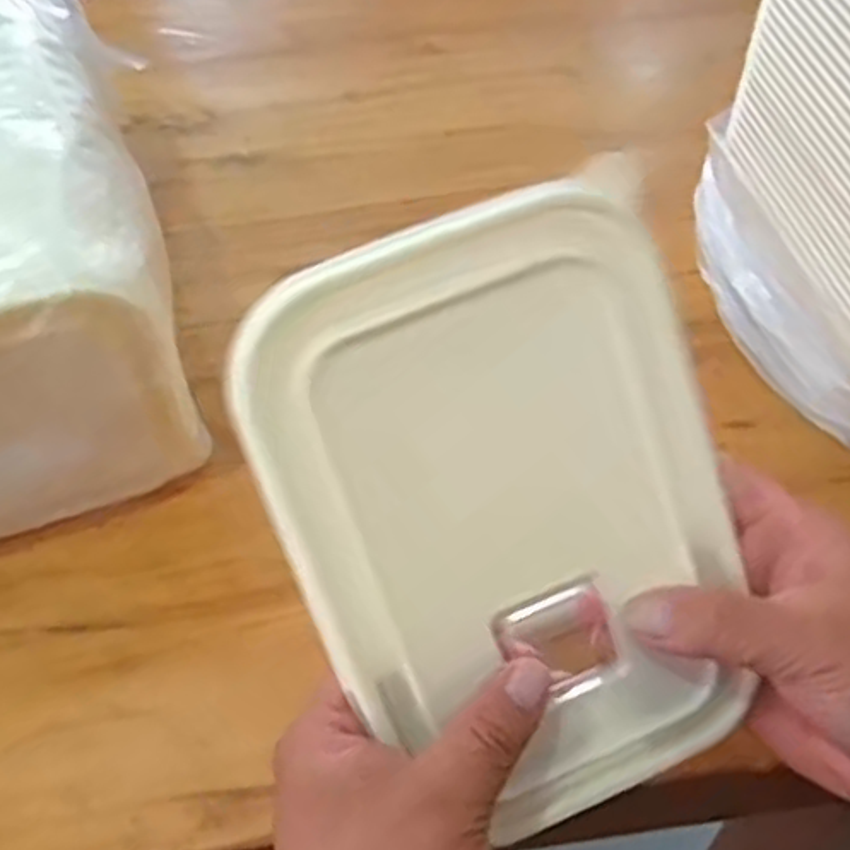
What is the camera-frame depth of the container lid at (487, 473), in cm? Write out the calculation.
Edges: (406, 231), (622, 792)
Physical size across the line of sight ~ 18.8 cm
Apparent size = sqrt((622 - 406)**2 + (792 - 231)**2) = 601 px
Focal length ~ 970 px
Depth = focal length * physical size / apparent size = 970 * 18.8 / 601 = 30.3 cm
